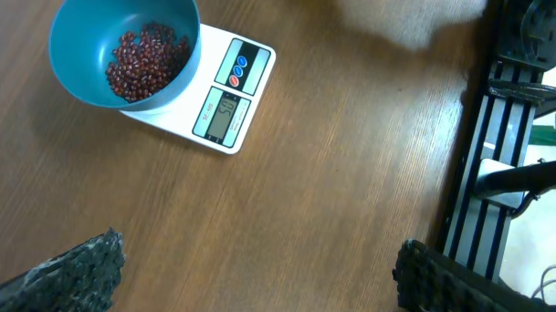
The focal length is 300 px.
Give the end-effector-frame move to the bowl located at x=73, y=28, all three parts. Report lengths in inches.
left: 8.7in / up: 1.9in / forward: 11.6in
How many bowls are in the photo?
There is one bowl.
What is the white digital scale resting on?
The scale is resting on the brown wood-grain table.
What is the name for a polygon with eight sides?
An octagon
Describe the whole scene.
A blue bowl holding dark red beans sits on a white digital scale on a brown wood-grain table. Two dark gripper fingers reach in from the bottom corners. Along the right side is a dark slatted or ribbed structure with black equipment and a light area beyond it.
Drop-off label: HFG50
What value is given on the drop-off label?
HFG50
